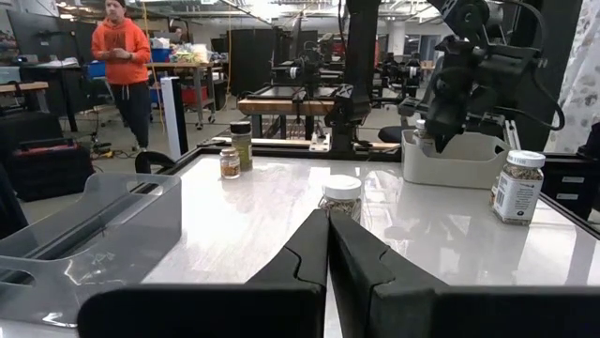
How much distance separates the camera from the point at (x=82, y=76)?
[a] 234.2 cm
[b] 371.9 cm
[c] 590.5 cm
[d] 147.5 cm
b
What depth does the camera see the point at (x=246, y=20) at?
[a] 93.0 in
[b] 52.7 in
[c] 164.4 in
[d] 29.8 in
c
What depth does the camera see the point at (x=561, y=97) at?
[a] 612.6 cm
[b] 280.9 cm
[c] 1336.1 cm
b
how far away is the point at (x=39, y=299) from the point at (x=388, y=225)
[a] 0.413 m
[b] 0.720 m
a
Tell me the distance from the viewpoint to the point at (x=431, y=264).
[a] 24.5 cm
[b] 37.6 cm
b
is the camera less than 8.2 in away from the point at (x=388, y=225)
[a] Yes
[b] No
b
